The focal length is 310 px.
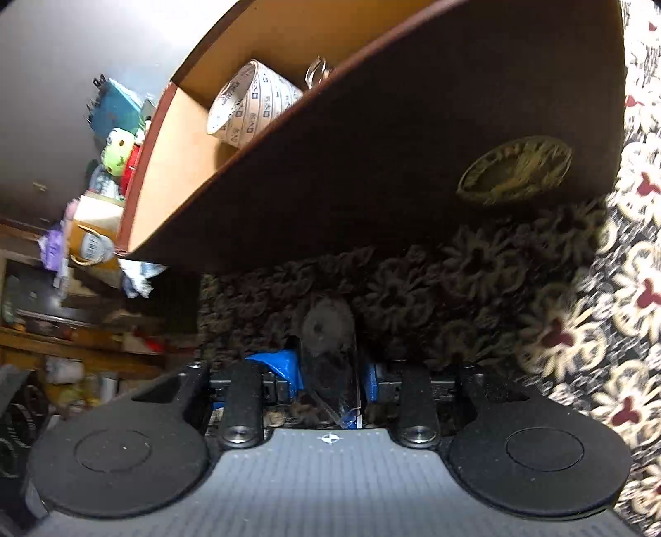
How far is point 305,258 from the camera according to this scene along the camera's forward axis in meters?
0.20

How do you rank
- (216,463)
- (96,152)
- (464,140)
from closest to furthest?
1. (216,463)
2. (464,140)
3. (96,152)

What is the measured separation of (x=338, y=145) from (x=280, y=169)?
0.02 meters

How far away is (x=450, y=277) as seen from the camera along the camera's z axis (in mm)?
140

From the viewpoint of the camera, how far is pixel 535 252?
114 mm

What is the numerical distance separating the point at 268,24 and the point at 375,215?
21.9 centimetres

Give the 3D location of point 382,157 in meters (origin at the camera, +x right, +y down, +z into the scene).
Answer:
(0.013, -0.030, 0.076)

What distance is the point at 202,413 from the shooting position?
73 mm

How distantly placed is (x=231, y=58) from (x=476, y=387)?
31.5 centimetres

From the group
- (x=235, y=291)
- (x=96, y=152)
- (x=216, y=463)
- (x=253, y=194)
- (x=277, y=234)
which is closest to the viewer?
(x=216, y=463)

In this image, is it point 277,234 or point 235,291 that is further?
point 235,291

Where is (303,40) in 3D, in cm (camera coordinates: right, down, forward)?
(-2.5, -20.4, 21.6)

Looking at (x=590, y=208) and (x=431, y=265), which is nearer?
(x=590, y=208)

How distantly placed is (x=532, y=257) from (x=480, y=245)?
0.03 meters

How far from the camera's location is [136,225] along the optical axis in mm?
225

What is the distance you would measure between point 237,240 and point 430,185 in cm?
9.3

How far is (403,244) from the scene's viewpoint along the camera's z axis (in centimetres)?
16.1

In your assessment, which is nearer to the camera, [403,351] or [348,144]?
[348,144]

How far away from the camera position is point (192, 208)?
95 millimetres

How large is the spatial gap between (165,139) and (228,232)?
0.20 m

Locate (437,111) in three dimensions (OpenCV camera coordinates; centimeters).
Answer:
(2.3, -3.5, 5.9)

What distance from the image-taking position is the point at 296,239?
149 mm

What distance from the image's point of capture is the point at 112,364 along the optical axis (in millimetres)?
1977
